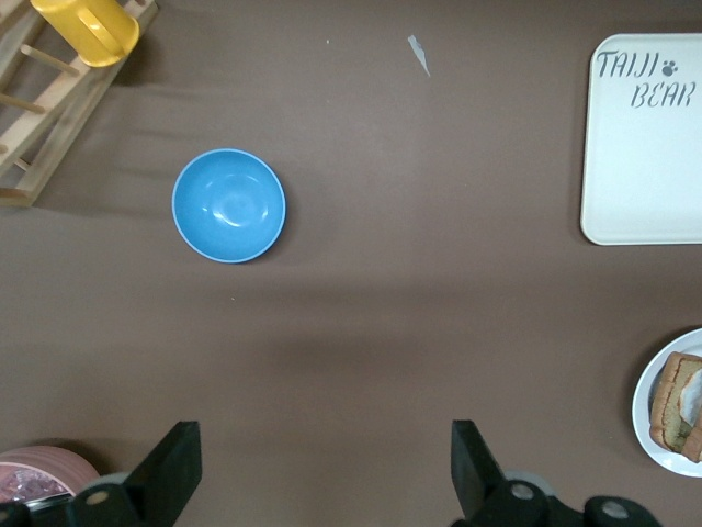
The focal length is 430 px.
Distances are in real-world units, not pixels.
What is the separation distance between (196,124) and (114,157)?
11.5cm

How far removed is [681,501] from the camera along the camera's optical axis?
63.2 centimetres

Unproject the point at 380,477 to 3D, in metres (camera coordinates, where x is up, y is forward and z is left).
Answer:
(-0.302, 0.612, -0.037)

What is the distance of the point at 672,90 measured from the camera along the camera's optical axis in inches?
21.42

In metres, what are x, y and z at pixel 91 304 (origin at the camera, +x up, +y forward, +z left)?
(-0.049, 0.568, 0.354)

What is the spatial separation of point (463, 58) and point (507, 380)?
434 millimetres

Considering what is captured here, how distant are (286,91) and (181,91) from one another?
0.133 metres

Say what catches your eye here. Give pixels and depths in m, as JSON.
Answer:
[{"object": "plate", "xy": [646, 422], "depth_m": 0.585}]

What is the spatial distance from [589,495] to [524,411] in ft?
0.565

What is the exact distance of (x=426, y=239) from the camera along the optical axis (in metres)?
0.566

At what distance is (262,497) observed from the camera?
2.011 ft

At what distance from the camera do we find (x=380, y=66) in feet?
1.750

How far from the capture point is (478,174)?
555mm

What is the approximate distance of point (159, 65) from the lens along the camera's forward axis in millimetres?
526

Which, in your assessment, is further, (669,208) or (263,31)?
(669,208)

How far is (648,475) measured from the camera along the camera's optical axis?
624mm

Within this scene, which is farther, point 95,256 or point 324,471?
point 324,471
